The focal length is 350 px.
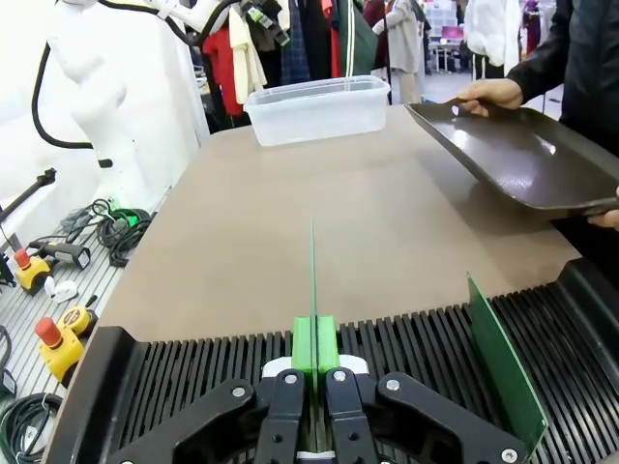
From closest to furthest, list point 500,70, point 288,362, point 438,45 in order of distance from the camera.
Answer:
point 288,362 → point 500,70 → point 438,45

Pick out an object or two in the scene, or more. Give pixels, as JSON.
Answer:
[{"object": "held board", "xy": [311, 275]}, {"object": "standing board", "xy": [503, 362]}]

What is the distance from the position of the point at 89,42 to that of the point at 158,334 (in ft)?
2.59

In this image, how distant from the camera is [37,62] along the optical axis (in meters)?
1.42

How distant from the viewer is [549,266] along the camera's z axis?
1.044 feet

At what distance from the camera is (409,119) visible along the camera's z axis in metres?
0.81

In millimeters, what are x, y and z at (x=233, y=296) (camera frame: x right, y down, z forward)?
(-80, 59, 357)

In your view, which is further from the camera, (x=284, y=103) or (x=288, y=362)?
(x=284, y=103)

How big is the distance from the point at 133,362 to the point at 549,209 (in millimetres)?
409

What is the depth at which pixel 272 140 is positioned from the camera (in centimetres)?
75.9

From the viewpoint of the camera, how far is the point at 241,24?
157.8cm

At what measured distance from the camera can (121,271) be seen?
2.214 ft

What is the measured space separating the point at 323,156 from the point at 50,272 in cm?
72.0

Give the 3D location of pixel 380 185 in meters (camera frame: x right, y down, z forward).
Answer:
(0.109, -0.084, 0.527)

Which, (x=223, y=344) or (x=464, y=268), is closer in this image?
(x=223, y=344)

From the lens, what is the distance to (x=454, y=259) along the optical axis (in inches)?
13.92

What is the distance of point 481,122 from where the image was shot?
542mm

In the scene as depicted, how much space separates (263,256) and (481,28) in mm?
2244
